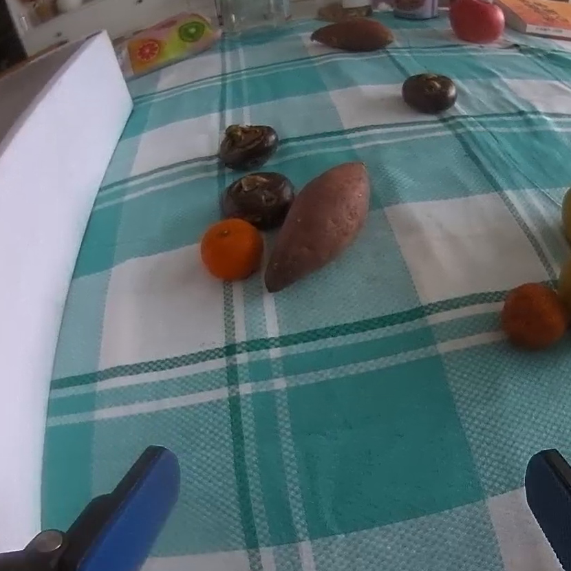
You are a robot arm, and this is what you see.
If this photo were flipped left to right, which half would the book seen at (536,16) appear in, left or right? -> left
Going to the book after the sweet potato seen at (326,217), would the gripper head right or left? -> right
If this photo were rotated 180 degrees, would the red apple end up to the right or left of the small orange seen at (230,245)? -> left
Scanning this photo from top to bottom, which do you reach first, the small orange seen at (230,245) or the red apple? -> the red apple
If the red apple and the small orange seen at (230,245) were towed in a line straight toward the camera, would the red apple be in front? -> no
Taking x as the pixel column, increasing rightward, which object would argmax over x return: the small orange seen at (230,245) or the sweet potato? -> the sweet potato
